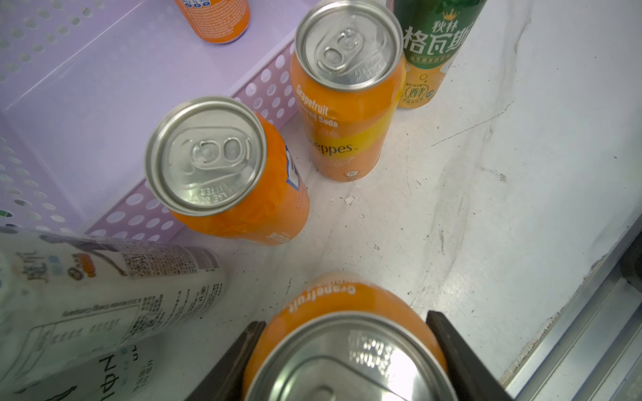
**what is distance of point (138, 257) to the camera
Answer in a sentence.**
The depth is 4.6 in.

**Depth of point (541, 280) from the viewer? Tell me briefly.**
Approximately 7.5 in.

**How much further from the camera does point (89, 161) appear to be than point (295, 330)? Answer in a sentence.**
Point (89, 161) is farther by 6.1 in.

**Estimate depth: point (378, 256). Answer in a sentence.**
The depth is 7.8 in.

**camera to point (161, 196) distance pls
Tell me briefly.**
Roughly 3.6 in.

